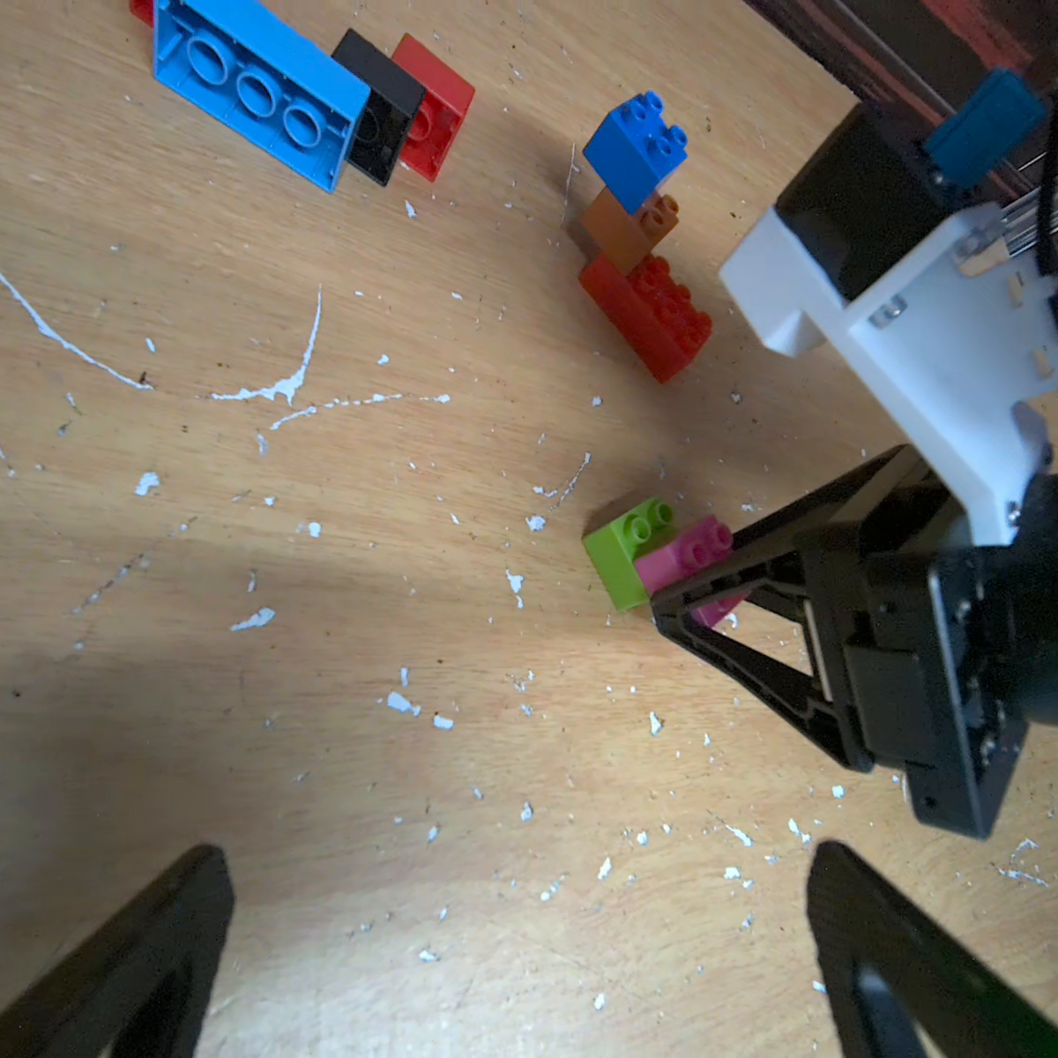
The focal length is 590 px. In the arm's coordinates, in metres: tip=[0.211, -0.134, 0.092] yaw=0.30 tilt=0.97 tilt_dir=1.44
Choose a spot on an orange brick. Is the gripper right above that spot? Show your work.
Orange brick: at (629, 225)
Going straight down, the gripper lands at: (340, 836)
Offset right in the image ≈ 0.091 m
Offset up in the image ≈ 0.223 m
Image right, in the arm's axes = (cos(yaw), sin(yaw)) = (cos(0.30), sin(0.30)) = (0.955, 0.296)
Image up, in the arm's axes = (-sin(yaw), cos(yaw)) = (-0.296, 0.955)
Move = offset right · image right + offset up · image up = 0.091 · (0.955, 0.296) + 0.223 · (-0.296, 0.955) = (0.021, 0.240) m
Target = tip + move = (0.211, -0.134) + (0.021, 0.240) = (0.232, 0.106) m
Distance to move = √(0.021² + 0.240²) = 0.241 m
Lined up (within 0.02 m)? 0.241 ≥ 0.02, so no
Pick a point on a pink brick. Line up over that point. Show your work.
Pink brick: at (693, 549)
Going straight down, the gripper lands at: (340, 836)
Offset right in the image ≈ 0.100 m
Offset up in the image ≈ 0.082 m
Image right, in the arm's axes = (cos(yaw), sin(yaw)) = (cos(0.30), sin(0.30)) = (0.955, 0.296)
Image up, in the arm's axes = (-sin(yaw), cos(yaw)) = (-0.296, 0.955)
Move = offset right · image right + offset up · image up = 0.100 · (0.955, 0.296) + 0.082 · (-0.296, 0.955) = (0.071, 0.108) m
Target = tip + move = (0.211, -0.134) + (0.071, 0.108) = (0.282, -0.026) m
Distance to move = √(0.071² + 0.108²) = 0.129 m
Lined up before moving (within 0.02 m)? 0.129 ≥ 0.02, so no
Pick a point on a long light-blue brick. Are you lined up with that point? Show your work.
Long light-blue brick: at (252, 90)
Going straight down, the gripper lands at: (340, 836)
Offset right in the image ≈ -0.059 m
Offset up in the image ≈ 0.220 m
Image right, in the arm's axes = (cos(yaw), sin(yaw)) = (cos(0.30), sin(0.30)) = (0.955, 0.296)
Image up, in the arm's axes = (-sin(yaw), cos(yaw)) = (-0.296, 0.955)
Move = offset right · image right + offset up · image up = -0.059 · (0.955, 0.296) + 0.220 · (-0.296, 0.955) = (-0.121, 0.193) m
Target = tip + move = (0.211, -0.134) + (-0.121, 0.193) = (0.090, 0.059) m
Distance to move = √((-0.121)² + 0.193²) = 0.228 m
Lined up (within 0.02 m)? 0.228 ≥ 0.02, so no
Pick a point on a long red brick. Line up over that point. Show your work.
Long red brick: at (647, 317)
Going straight down, the gripper lands at: (340, 836)
Offset right in the image ≈ 0.117 m
Offset up in the image ≈ 0.201 m
Image right, in the arm's axes = (cos(yaw), sin(yaw)) = (cos(0.30), sin(0.30)) = (0.955, 0.296)
Image up, in the arm's axes = (-sin(yaw), cos(yaw)) = (-0.296, 0.955)
Move = offset right · image right + offset up · image up = 0.117 · (0.955, 0.296) + 0.201 · (-0.296, 0.955) = (0.052, 0.227) m
Target = tip + move = (0.211, -0.134) + (0.052, 0.227) = (0.263, 0.093) m
Distance to move = √(0.052² + 0.227²) = 0.233 m
Lined up before moving (within 0.02 m)? 0.233 ≥ 0.02, so no
